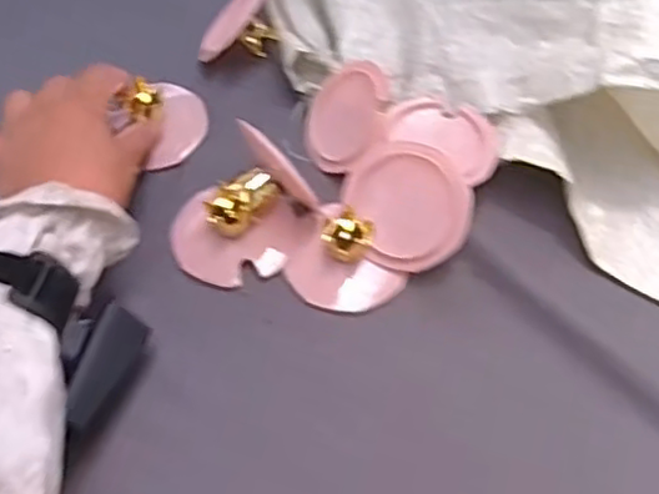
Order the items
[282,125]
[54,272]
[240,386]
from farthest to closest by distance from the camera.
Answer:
[282,125]
[240,386]
[54,272]

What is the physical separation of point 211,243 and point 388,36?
0.648 ft

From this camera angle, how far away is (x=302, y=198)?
48.9cm

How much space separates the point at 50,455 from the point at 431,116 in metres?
0.307

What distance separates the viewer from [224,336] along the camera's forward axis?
463 millimetres

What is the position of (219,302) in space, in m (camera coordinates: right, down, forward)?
(-0.065, 0.032, 0.470)

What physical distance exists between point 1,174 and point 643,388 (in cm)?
37.8

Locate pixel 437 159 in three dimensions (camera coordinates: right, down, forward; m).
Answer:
(0.064, -0.052, 0.468)

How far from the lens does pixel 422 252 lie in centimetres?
46.8

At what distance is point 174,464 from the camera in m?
0.437

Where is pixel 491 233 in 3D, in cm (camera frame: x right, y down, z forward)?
(10.0, -0.9, 49.4)

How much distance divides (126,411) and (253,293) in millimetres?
97

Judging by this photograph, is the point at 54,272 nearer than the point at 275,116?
Yes

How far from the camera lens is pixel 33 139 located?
1.493 ft

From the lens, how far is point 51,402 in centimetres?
34.5

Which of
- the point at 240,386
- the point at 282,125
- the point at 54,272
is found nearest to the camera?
the point at 54,272

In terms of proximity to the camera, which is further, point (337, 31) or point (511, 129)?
point (337, 31)

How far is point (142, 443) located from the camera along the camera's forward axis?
0.432m

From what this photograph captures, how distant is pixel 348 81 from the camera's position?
1.724 ft

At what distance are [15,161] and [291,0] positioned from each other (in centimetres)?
24.3

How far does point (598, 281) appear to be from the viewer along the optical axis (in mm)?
483

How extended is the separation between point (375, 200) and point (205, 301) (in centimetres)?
11.7

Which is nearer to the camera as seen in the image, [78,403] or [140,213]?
[78,403]
